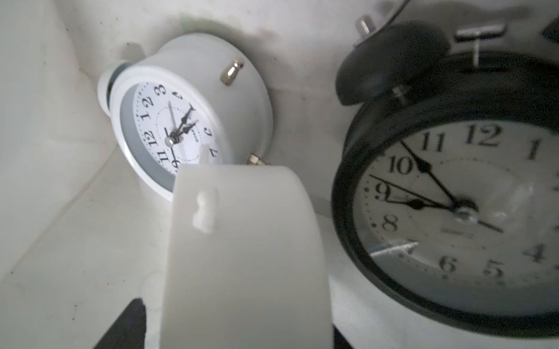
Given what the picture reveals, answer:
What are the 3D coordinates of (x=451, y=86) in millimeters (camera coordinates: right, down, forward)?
(47, -23, 86)

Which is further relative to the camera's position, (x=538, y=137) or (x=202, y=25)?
(x=202, y=25)

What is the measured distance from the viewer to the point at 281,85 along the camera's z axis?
0.133 m

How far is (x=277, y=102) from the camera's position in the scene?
14.2cm

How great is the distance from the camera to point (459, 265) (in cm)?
11.3

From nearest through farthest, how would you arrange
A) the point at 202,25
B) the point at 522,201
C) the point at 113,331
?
the point at 113,331 < the point at 522,201 < the point at 202,25

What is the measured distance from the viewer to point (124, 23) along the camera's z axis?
135mm

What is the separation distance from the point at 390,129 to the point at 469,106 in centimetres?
1.9

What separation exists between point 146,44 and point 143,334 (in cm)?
13.5

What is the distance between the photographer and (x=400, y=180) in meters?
0.108

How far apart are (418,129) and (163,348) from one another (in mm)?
90

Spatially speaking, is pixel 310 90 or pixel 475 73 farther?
pixel 310 90

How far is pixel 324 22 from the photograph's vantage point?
104 millimetres

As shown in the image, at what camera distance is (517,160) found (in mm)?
91

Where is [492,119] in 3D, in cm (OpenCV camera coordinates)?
(5.6, -1.4, 8.5)

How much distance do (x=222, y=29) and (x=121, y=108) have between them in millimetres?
65

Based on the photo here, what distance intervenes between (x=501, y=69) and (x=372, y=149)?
38 mm

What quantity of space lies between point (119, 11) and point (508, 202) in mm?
183

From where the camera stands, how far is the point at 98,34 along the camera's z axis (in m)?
0.144

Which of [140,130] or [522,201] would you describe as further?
[140,130]

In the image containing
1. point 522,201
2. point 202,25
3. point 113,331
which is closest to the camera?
point 113,331

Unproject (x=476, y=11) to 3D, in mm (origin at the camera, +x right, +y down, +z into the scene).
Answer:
(55, -44, 87)

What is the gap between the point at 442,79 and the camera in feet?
0.291
